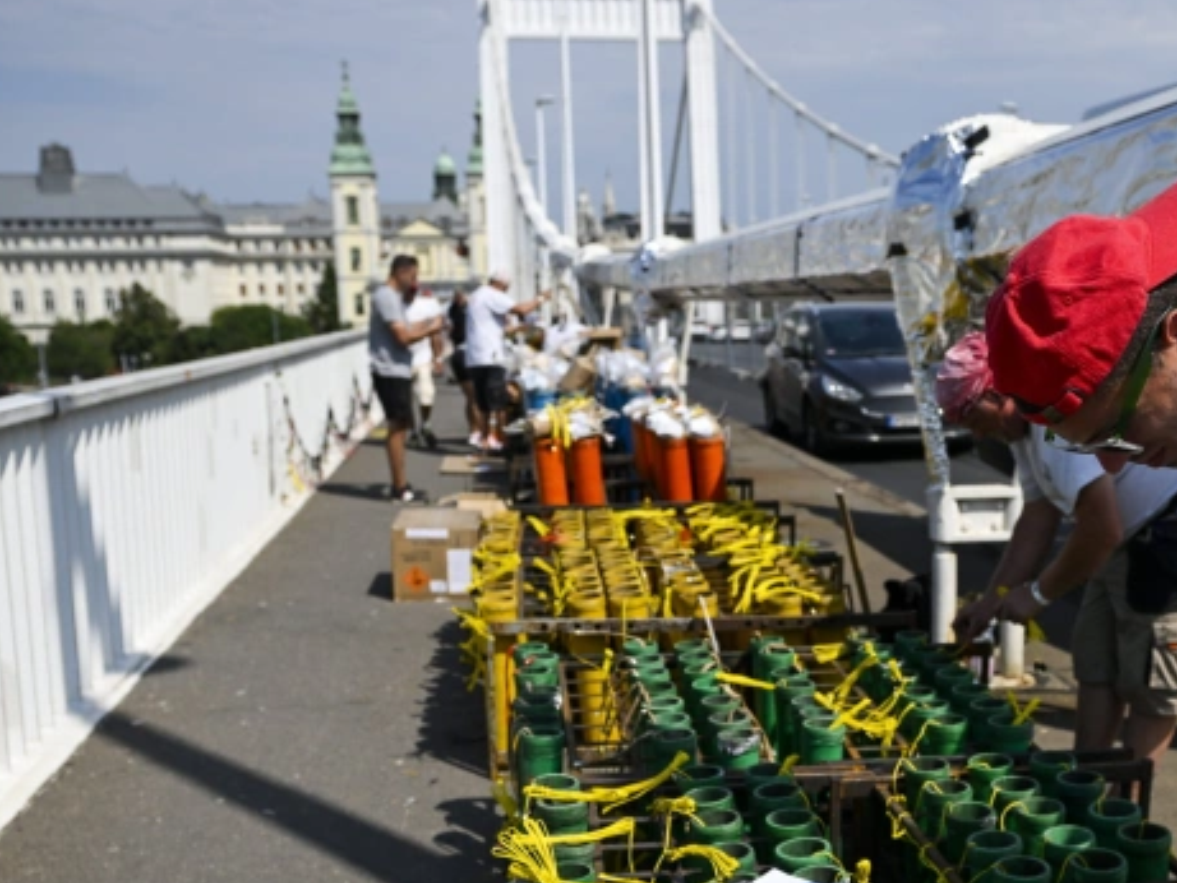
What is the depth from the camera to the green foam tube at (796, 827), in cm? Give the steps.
Edges: (761, 828), (819, 819)
Real span parallel to the image plane ≈ 11.8 cm
Apparent span = √((819 - 761)² + (828 - 819)²) = 59 px
Focal length ≈ 1390 px
Distance = focal length × real span / apparent span = 1390 × 11.8 / 59 = 278.0 cm
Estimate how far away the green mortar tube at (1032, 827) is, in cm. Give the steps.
Edges: (1062, 804), (1023, 849)
Real span parallel to the image plane ≈ 11.9 cm
Apparent span = √((1062 - 1023)² + (849 - 804)²) = 60 px
Distance = focal length × real span / apparent span = 1390 × 11.9 / 60 = 275.7 cm
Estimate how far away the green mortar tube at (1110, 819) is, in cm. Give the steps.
Edges: (1085, 819), (1141, 819)
Real span parallel to the image plane ≈ 11.0 cm
Apparent span = 1141 - 1085 = 56 px
Distance = focal length × real span / apparent span = 1390 × 11.0 / 56 = 273.0 cm
